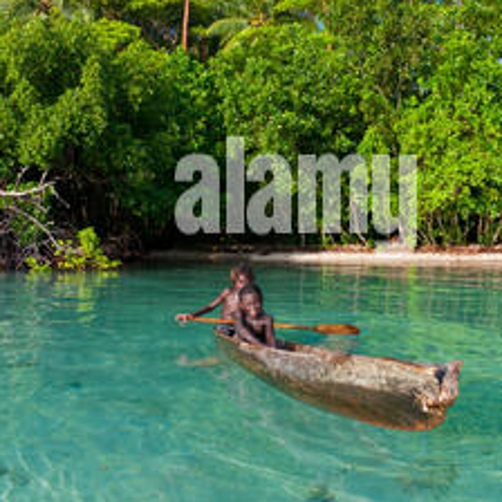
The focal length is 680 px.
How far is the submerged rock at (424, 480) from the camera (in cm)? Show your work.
Edge pixels: (399, 477), (456, 479)
Physical span ≈ 36.7 cm
Span in pixels = √((456 − 399)² + (479 − 477)²) = 57 px
Distance = focal length × physical span / span in pixels = 680 × 36.7 / 57 = 437.8 cm
